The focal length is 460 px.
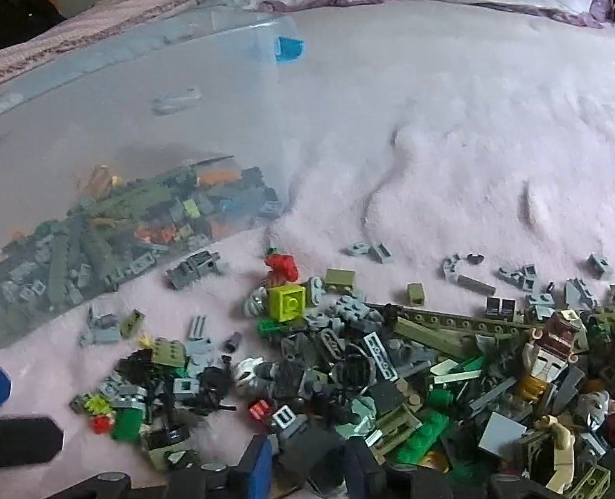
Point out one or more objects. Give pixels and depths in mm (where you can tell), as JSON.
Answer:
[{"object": "clear plastic bin", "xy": [52, 107]}, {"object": "lime brick", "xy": [290, 301], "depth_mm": 246}]

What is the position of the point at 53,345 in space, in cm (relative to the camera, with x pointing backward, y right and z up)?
(-26.0, -16.1, -5.5)

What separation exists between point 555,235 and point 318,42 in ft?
2.358

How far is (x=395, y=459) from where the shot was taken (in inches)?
6.70

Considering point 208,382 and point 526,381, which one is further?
point 208,382

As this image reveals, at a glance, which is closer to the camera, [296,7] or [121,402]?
[121,402]

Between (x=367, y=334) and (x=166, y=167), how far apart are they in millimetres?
157

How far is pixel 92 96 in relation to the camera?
21.9 cm

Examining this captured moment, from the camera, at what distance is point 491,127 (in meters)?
0.443

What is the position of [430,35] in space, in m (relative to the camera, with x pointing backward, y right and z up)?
(-0.862, 0.246, 0.447)

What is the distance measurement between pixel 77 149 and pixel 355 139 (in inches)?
10.46

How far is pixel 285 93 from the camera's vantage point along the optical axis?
1.918 ft

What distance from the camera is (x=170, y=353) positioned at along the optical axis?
225 mm

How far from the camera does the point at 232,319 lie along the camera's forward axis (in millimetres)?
257

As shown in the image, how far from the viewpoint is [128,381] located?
8.84 inches

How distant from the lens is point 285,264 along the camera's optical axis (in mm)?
262

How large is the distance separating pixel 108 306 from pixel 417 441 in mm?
206

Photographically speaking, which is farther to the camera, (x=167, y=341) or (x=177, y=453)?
(x=167, y=341)
